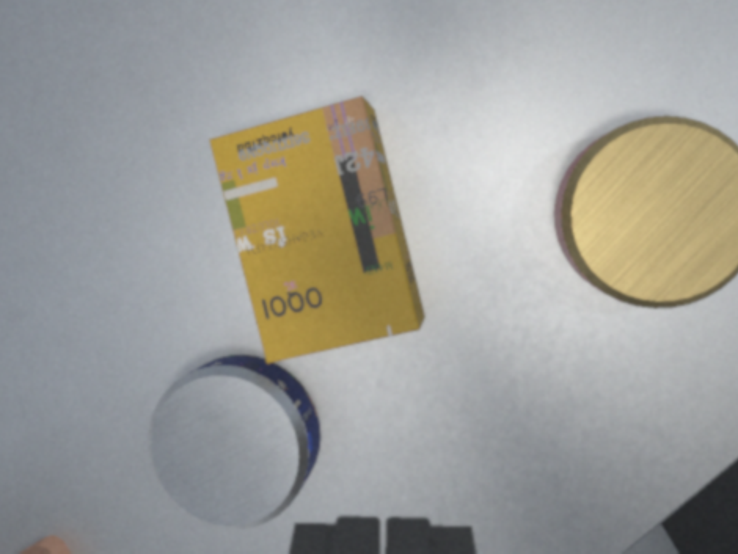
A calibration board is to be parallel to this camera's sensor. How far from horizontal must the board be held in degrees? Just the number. 11
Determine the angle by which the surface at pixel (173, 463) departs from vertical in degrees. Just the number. 90
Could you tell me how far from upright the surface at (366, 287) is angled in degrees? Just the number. 90
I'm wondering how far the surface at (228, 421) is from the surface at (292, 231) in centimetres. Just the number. 10
